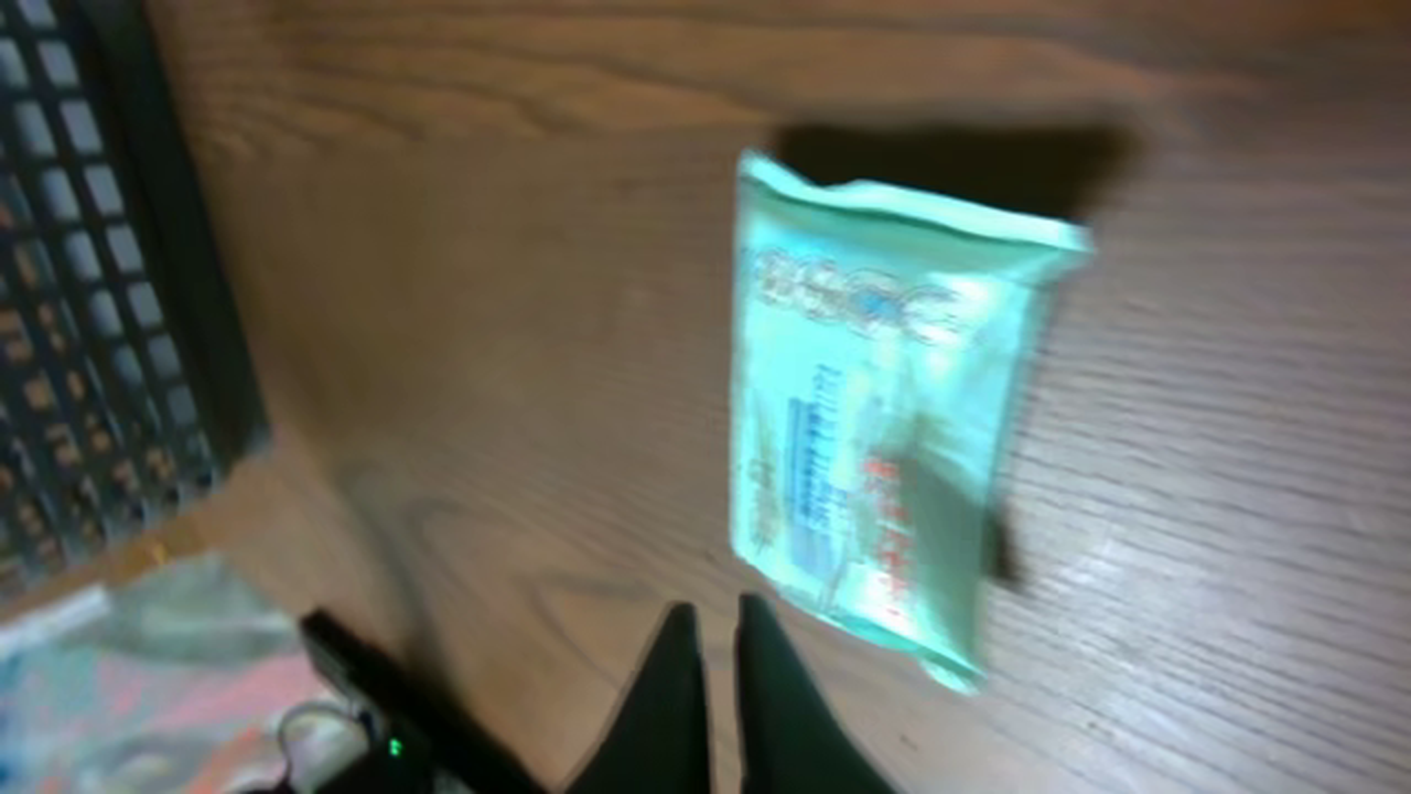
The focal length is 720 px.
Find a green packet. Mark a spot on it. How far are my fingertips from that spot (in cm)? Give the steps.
Where the fingertips would meet: at (697, 656), depth ~ 9.5 cm
Green packet: at (894, 274), depth ~ 16.6 cm
Ahead = object depth - fingertip depth = 16.6 - 9.5 = 7.1 cm
Right of the fingertips ~ 4.5 cm
Down from the fingertips ~ -6.3 cm
Total distance = sqrt(ahead**2 + right**2 + down**2) = sqrt(7.1**2 + 4.5**2 + (-6.3)**2) = 10.5 cm
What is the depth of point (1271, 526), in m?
0.15
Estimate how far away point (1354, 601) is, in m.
0.14
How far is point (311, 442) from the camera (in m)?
0.50
